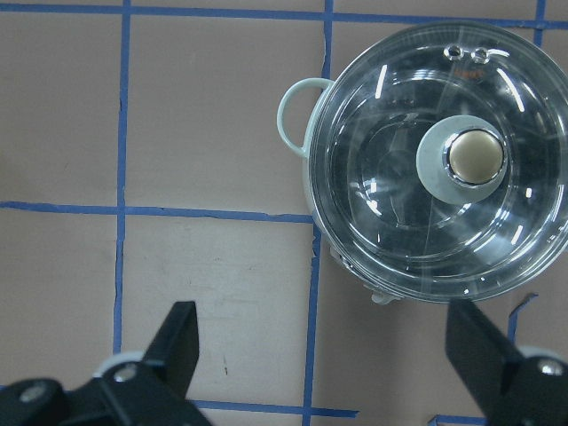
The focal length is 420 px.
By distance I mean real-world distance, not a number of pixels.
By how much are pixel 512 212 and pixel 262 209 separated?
261 millimetres

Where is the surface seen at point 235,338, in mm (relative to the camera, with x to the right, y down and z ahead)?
(-67, 152, 499)

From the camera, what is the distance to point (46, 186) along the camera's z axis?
1.628 feet

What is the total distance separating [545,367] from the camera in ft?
0.315

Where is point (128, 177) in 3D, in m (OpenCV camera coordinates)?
(-0.194, -0.040, 0.493)

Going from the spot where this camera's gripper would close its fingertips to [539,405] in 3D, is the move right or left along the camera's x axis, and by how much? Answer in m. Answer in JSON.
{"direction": "right", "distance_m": 0.037}

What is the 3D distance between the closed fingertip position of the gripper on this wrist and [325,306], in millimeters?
343

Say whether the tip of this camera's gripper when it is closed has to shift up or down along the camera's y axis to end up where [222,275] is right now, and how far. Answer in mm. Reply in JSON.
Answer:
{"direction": "down", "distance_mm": 38}

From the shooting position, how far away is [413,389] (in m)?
0.494

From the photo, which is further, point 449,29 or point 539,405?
point 449,29

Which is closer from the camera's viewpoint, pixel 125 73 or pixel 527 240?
pixel 527 240

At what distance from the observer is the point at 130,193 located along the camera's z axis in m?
0.494

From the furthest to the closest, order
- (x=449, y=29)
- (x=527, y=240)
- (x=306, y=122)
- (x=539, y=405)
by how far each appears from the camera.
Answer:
(x=306, y=122) > (x=527, y=240) > (x=449, y=29) > (x=539, y=405)

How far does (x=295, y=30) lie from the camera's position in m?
0.477

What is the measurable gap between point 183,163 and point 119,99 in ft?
0.348

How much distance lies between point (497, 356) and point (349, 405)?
0.435 meters

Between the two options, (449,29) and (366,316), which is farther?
(366,316)

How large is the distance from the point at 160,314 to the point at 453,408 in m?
0.369

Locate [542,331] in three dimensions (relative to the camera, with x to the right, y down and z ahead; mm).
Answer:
(296, 141, 487)

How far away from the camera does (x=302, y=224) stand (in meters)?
0.489

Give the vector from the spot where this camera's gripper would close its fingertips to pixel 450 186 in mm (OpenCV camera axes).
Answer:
(104, -57, 142)

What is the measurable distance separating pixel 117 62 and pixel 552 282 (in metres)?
0.570

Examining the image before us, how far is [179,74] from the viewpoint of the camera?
484mm

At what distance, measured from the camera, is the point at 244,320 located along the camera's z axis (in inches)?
19.57

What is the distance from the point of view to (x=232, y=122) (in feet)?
1.593

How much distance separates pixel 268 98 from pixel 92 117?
209 millimetres

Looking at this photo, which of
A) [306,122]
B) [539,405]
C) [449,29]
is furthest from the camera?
[306,122]
